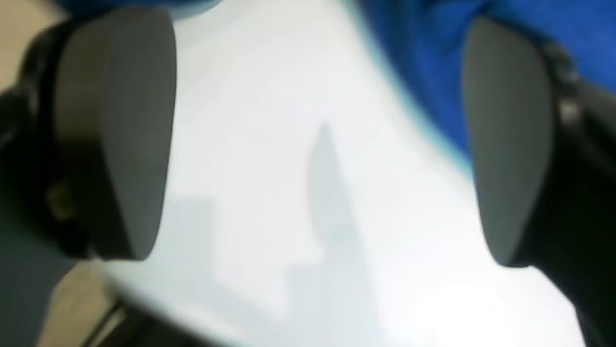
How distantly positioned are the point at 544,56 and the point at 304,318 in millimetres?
179

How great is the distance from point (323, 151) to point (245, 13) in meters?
0.06

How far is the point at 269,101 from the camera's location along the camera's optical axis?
22.8 centimetres

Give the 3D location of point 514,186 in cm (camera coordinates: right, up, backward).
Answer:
(3.3, -0.2, -9.2)

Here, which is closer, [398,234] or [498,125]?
[498,125]

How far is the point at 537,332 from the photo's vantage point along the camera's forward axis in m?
0.24

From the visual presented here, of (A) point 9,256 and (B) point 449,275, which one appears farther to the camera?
(B) point 449,275

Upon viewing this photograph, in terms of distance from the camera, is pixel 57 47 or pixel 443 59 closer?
pixel 57 47

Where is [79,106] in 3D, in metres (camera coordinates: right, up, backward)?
(-0.032, 0.009, -0.080)

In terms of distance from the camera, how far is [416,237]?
0.23m

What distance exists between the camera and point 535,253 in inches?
3.65

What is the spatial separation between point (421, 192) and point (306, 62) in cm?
6.9

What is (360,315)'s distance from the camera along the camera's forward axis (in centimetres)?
24.0

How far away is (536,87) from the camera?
0.08 metres

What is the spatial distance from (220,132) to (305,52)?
47mm

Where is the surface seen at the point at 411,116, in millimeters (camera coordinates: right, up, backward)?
(41, 23, -227)

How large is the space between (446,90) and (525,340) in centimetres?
10.8

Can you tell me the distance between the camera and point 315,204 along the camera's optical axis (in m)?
0.23

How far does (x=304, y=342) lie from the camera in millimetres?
242

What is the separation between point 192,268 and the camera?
239mm

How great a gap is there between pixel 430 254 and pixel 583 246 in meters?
0.16
